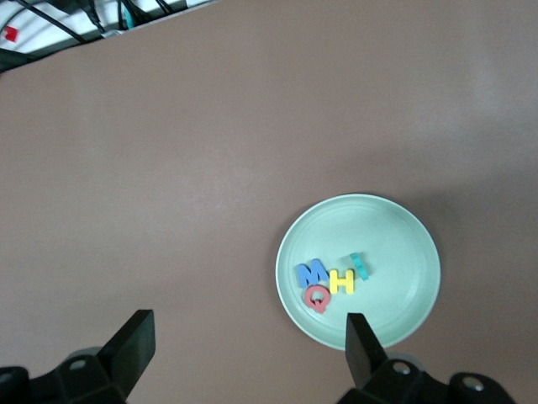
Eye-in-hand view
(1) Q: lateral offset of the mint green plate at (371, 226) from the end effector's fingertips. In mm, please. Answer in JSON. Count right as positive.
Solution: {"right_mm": 137}
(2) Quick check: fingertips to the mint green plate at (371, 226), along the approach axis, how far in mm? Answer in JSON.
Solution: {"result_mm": 253}
